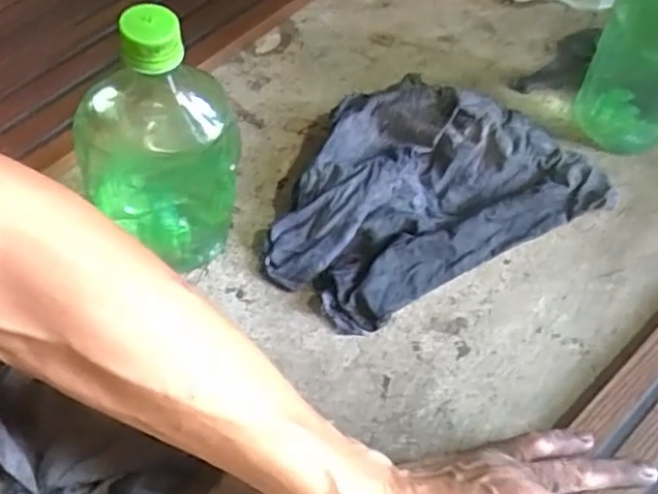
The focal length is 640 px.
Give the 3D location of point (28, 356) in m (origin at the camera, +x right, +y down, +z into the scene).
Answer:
(-0.127, 0.046, 0.267)

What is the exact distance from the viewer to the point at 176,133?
359mm

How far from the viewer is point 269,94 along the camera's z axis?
55.0 centimetres

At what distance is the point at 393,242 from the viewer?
1.477 ft

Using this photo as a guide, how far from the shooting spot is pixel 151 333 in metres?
0.267

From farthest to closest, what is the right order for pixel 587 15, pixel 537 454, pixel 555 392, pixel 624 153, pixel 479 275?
pixel 587 15
pixel 624 153
pixel 479 275
pixel 555 392
pixel 537 454

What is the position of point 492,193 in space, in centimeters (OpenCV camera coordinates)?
(12.4, -4.1, 48.3)

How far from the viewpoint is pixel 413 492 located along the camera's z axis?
0.343 meters

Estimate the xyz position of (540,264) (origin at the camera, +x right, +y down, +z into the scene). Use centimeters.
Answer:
(15.5, 1.3, 46.5)

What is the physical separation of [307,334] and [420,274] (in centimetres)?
9.1

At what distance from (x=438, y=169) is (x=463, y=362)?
5.77 inches

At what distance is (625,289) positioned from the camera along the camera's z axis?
45.4 centimetres

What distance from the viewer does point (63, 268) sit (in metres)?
0.244

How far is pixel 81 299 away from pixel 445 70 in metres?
0.415

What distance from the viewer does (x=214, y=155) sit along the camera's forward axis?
39.7 centimetres

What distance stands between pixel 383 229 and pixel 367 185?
3.4 centimetres

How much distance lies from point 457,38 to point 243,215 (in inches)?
10.44

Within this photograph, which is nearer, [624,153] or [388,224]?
[388,224]

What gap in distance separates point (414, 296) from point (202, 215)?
0.159 meters

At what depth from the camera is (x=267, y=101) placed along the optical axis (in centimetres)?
54.5

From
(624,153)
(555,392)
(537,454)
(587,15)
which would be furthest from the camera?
(587,15)

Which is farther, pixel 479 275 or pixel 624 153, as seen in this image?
pixel 624 153
